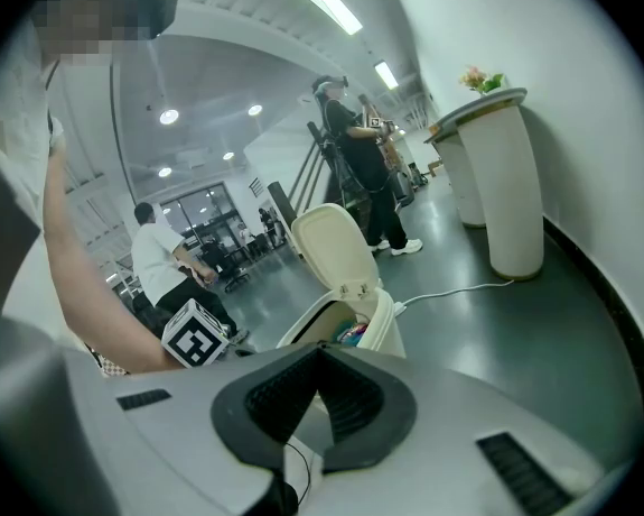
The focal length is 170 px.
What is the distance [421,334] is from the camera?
0.664 metres

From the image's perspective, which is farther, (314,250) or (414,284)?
(414,284)

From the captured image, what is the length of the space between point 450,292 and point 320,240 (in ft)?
2.639

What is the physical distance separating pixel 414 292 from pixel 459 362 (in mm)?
511

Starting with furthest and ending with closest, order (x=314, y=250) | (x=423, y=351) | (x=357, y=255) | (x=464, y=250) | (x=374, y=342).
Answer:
1. (x=464, y=250)
2. (x=423, y=351)
3. (x=314, y=250)
4. (x=357, y=255)
5. (x=374, y=342)

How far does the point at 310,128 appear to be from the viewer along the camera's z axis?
390.0 centimetres

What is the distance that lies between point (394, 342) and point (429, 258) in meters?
1.018

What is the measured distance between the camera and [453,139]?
0.894m

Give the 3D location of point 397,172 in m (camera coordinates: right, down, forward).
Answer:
(1.409, -1.602, 2.820)

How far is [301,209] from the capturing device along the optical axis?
3.146 metres

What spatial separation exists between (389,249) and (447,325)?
111.6cm

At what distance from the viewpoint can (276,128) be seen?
10.019 ft

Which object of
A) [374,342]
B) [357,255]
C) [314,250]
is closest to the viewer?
[374,342]

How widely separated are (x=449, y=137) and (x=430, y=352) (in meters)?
1.402

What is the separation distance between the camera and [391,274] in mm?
1238

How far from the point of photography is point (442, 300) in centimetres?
76.2

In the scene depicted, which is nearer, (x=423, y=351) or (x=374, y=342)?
(x=374, y=342)

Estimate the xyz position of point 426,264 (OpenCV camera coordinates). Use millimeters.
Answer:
(758, 44, 1119)

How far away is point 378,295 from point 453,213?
1899 millimetres

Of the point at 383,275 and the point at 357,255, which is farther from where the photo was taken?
the point at 383,275

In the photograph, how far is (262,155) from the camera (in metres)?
2.721

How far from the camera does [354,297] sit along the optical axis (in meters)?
0.442

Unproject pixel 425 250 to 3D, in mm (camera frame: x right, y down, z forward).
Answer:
(859, -61, 1286)
